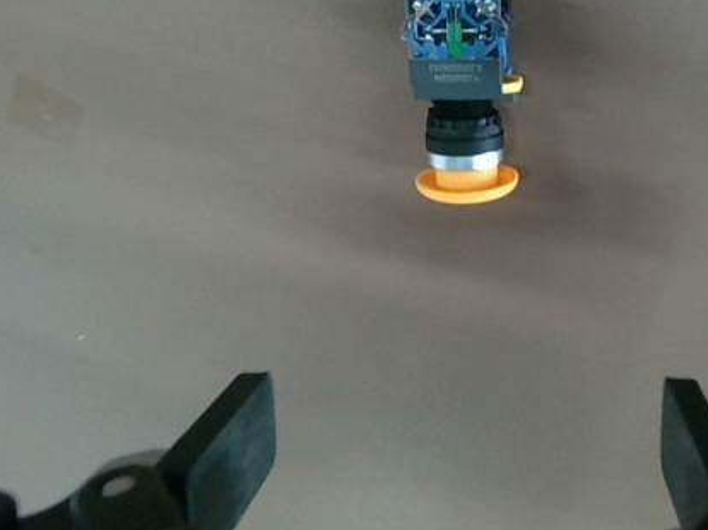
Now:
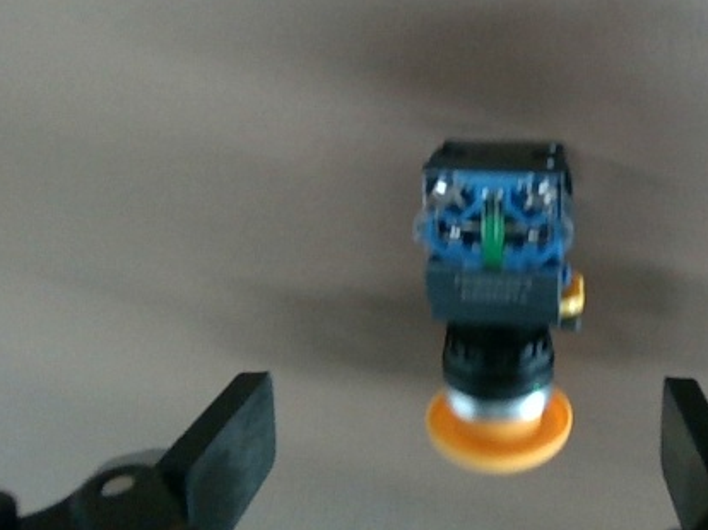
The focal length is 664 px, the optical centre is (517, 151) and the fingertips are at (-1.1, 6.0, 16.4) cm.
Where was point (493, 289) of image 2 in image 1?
[456, 72]
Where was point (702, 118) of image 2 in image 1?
out of view
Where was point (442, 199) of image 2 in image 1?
[419, 12]
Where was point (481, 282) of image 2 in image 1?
[448, 67]
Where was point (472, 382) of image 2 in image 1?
[445, 143]
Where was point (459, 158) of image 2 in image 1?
out of view
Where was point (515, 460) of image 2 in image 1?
[476, 199]
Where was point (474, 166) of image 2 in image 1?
out of view
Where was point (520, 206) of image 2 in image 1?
[472, 13]
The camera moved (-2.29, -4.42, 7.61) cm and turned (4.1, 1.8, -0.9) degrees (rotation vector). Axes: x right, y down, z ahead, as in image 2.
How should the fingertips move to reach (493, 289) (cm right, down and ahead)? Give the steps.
Same point in image 1: (456, 72)
Lens distortion: small
Corrected for the turn = (456, 72) rotated by (-4.1, -1.8, 0.9) degrees = (436, 119)
Disparity in y = 119 - 289 = -170 px
Pixels from centre = 119 - 151 = -32 px
Depth = (focal length * move down - pixels from centre * move ahead) / disparity = (664 * (-4.42) - (-32) * 7.61) / (-170) = (-2934.88 - (-243.52)) / (-170) = -2691.36 / (-170) = 15.8 cm
Right of the camera = (x - centre x) * depth / focal length = (493 - 517) * 15.8 / 664 = -0.6 cm
Down from the camera = (y - centre y) * depth / focal length = (289 - 151) * 15.8 / 664 = 3.3 cm
From the fingertips = (right, down, depth) - fingertips = (-0.6, 3.3, 15.8) - (-1.1, 6.0, 16.4) = (0.5, -2.7, -0.6) cm
Between the fingers? no
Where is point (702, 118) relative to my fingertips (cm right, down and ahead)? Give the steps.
Same point in image 1: out of view, so can't triangulate
Depth: about 16.9 cm
Right of the camera = (x - centre x) * depth / focal length = (702 - 517) * 16.9 / 664 = 4.7 cm
Down from the camera = (y - centre y) * depth / focal length = (118 - 151) * 16.9 / 664 = -0.8 cm
From the fingertips = (right, down, depth) - fingertips = (4.7, -0.8, 16.9) - (-1.1, 6.0, 16.4) = (5.8, -6.8, 0.5) cm
Between the fingers? no
